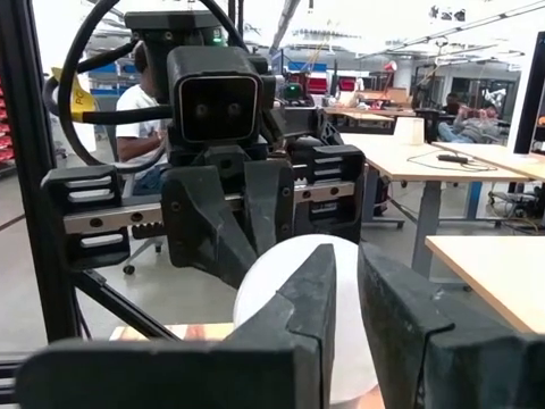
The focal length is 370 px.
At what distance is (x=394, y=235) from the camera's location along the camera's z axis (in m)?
2.88

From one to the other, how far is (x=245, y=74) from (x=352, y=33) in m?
4.64

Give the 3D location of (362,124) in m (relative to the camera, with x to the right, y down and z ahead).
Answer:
(0.864, -0.764, 3.450)

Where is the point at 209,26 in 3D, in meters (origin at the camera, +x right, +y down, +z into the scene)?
(-0.041, -0.116, 0.244)

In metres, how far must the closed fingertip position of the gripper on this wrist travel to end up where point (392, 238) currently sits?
2.91

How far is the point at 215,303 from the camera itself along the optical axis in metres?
1.99

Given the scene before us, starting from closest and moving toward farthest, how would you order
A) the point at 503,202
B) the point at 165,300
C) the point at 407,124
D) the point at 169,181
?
the point at 169,181, the point at 165,300, the point at 407,124, the point at 503,202

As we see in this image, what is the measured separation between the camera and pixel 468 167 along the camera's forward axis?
1933 mm

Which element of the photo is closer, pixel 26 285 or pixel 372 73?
pixel 26 285

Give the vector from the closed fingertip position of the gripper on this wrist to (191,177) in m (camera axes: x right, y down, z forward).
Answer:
(-0.060, -0.030, 0.079)

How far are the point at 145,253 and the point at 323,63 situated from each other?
3095 millimetres

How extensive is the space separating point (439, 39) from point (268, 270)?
496.7cm

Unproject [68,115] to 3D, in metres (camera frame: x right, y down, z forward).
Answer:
(-0.106, -0.047, 0.203)

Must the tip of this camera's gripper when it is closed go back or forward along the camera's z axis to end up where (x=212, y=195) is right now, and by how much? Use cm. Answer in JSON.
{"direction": "forward", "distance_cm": 7.9}

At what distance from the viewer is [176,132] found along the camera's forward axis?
0.700 ft

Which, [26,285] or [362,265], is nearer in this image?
[362,265]

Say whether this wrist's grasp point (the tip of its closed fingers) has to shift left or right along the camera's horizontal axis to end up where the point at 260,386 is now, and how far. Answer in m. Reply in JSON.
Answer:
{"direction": "left", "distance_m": 0.022}

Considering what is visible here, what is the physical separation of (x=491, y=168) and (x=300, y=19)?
317.3 cm

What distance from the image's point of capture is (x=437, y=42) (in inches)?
166.31

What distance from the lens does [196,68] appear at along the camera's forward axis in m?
0.19

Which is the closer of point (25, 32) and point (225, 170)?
point (225, 170)

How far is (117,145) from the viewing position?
209.4 cm

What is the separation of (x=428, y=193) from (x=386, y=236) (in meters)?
1.00

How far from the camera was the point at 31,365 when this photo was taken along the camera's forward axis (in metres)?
0.04

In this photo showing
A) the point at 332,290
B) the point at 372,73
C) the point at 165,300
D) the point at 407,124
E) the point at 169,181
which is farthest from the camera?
the point at 372,73

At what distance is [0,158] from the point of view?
3.86m
